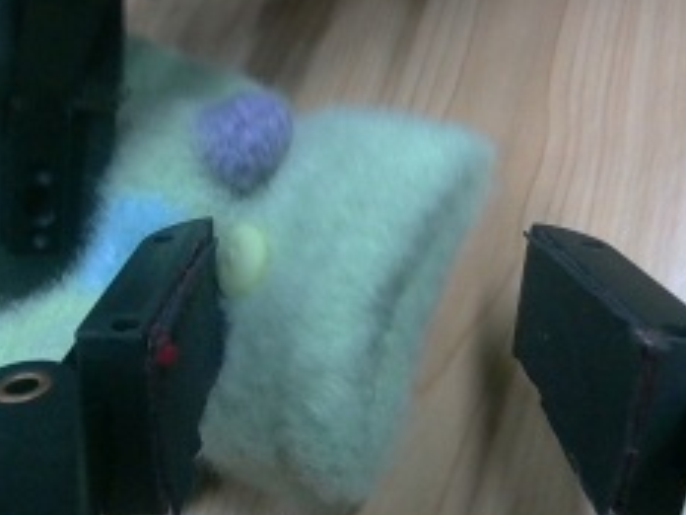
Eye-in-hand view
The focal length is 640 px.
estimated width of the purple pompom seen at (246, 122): 0.7 inches.
